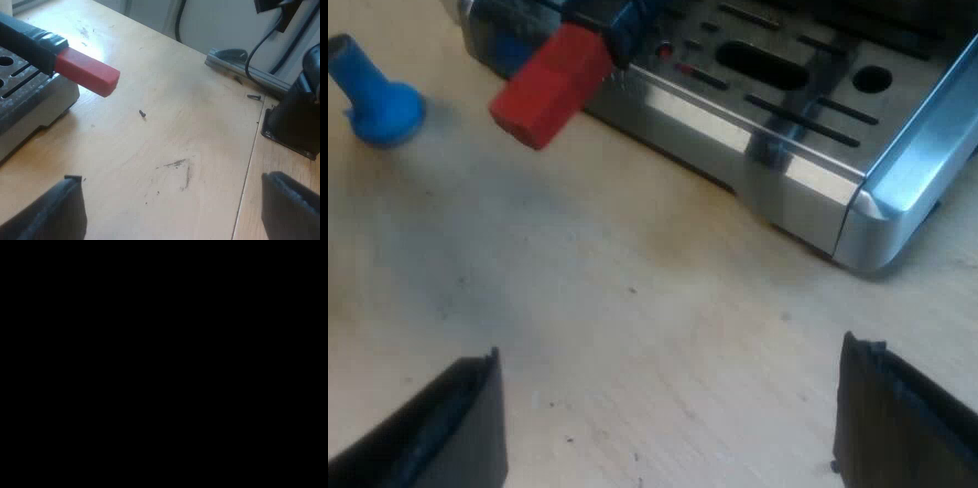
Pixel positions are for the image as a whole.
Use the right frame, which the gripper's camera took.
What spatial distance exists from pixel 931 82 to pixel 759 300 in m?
0.14

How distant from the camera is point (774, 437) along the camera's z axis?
1.050ft

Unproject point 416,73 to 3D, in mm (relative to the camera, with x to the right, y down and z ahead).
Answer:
(-177, -128, 517)

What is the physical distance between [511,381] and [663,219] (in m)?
0.13

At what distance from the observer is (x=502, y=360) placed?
37.5cm

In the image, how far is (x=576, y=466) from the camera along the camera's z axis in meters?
0.33

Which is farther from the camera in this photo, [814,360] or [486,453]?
[814,360]

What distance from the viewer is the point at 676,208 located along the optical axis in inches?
15.80

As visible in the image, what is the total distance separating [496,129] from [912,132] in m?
0.28

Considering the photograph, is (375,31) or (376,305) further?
(375,31)

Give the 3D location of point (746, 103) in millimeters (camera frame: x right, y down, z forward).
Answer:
(49, -73, 356)

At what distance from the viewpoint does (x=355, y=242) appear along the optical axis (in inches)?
17.47

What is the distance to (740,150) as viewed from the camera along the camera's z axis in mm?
350

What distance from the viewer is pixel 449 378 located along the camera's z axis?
10.3cm

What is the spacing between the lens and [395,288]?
417 millimetres

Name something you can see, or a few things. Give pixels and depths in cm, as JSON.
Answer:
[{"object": "silver espresso machine", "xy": [798, 172], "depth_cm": 32.9}, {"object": "blue flared tamper", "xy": [375, 95], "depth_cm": 44.5}]

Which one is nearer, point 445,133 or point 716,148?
point 716,148

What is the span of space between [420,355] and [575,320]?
3.62 inches
